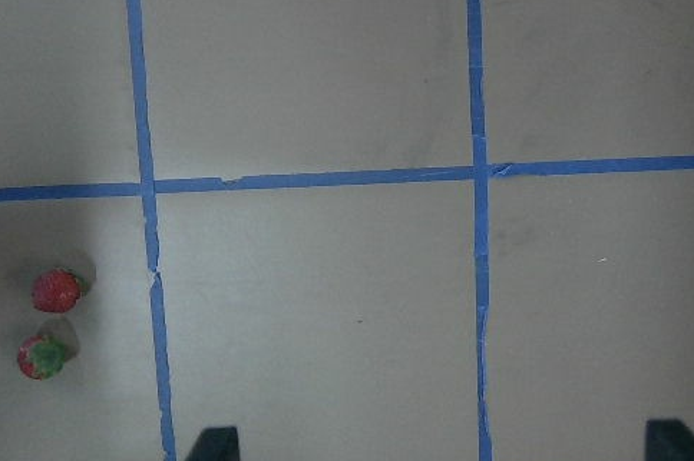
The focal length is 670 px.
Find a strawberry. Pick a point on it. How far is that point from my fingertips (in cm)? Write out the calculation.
Where the fingertips would meet: at (438, 439), depth ≈ 16.0 cm
Strawberry: at (59, 289), depth ≈ 46.7 cm
Ahead = object depth - fingertip depth = 46.7 - 16.0 = 30.7 cm
Right of the fingertips ≈ -24.3 cm
Down from the fingertips ≈ 0.5 cm
Total distance = √(ahead² + right² + down²) = √(30.7² + (-24.3)² + 0.5²) = 39.2 cm
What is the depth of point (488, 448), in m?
0.506
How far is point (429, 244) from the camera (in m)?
0.491
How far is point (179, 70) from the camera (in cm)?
47.9
